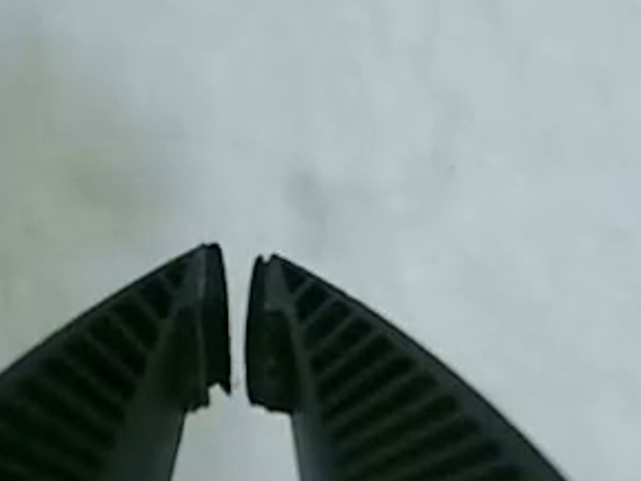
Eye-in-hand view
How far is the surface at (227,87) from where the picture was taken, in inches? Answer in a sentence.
The z-distance from the camera to the surface at (227,87) is 5.5 in.
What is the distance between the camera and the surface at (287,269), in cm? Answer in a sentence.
The estimated depth of the surface at (287,269) from the camera is 12.5 cm.
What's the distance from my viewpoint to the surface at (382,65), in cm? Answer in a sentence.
From where the picture was taken, the surface at (382,65) is about 14.0 cm away.
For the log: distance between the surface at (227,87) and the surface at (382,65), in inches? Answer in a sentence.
The surface at (382,65) lies at a distance from the surface at (227,87) of about 0.9 in.
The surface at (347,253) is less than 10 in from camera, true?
Yep
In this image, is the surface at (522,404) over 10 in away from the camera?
Nope
